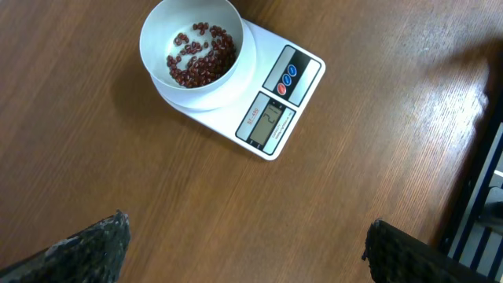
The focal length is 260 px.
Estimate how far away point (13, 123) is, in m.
0.384
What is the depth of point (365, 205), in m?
0.327
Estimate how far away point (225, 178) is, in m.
0.346
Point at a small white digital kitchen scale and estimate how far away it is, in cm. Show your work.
Location: (252, 109)
Endpoints: (209, 128), (264, 30)
Size in pixels = sqrt((264 - 209)**2 + (128 - 30)**2) = 112 px
True size ~ 15.2 cm
Distance from the camera = focal length * true size / size in pixels = 260 * 15.2 / 112 = 35.3 cm
